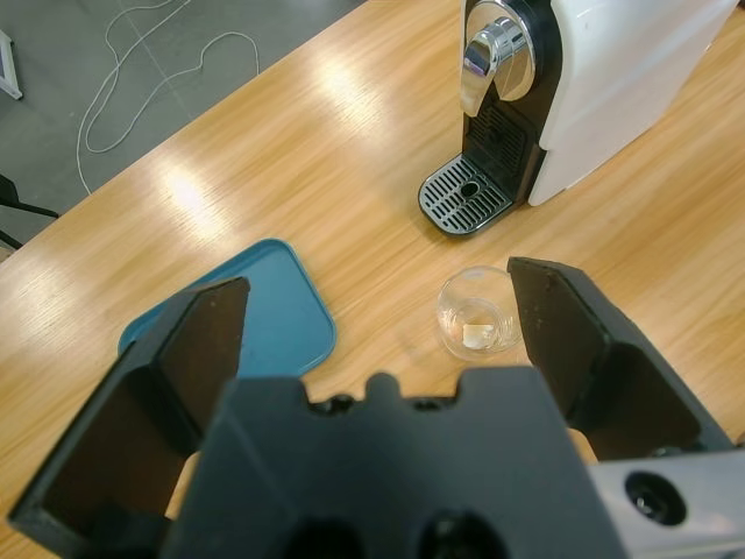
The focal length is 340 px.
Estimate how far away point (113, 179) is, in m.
0.50
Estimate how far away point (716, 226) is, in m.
0.34
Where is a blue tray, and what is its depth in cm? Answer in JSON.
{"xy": [288, 328], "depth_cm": 38.7}
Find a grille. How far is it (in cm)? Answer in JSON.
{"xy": [459, 198], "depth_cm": 37.0}
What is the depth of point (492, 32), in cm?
21.6
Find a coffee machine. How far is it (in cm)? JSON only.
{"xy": [567, 78], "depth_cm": 21.1}
